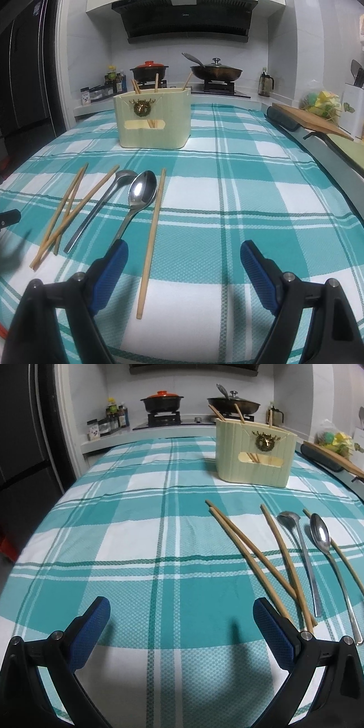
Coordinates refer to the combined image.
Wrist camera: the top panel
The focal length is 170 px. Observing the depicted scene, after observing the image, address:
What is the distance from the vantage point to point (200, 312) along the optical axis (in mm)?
112

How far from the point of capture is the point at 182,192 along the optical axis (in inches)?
9.76

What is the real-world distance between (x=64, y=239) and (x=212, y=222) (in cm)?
18.9

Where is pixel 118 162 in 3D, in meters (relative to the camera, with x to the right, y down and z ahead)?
(-0.126, -0.040, 0.329)

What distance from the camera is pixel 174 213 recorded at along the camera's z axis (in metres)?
0.213

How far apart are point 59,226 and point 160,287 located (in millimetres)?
156

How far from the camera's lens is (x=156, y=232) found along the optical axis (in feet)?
0.618

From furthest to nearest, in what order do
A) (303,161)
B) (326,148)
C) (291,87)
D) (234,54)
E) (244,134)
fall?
(234,54)
(291,87)
(244,134)
(303,161)
(326,148)

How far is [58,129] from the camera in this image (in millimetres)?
810

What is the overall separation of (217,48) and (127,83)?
2.521ft

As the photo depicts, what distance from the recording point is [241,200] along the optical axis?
23.1 centimetres

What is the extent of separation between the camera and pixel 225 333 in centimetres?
9.4

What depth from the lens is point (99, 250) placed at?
0.165m

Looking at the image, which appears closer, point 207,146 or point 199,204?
point 199,204

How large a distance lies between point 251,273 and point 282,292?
0.101 ft

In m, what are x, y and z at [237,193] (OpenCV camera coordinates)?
(0.081, 0.016, 0.243)

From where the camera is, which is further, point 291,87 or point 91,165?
point 291,87
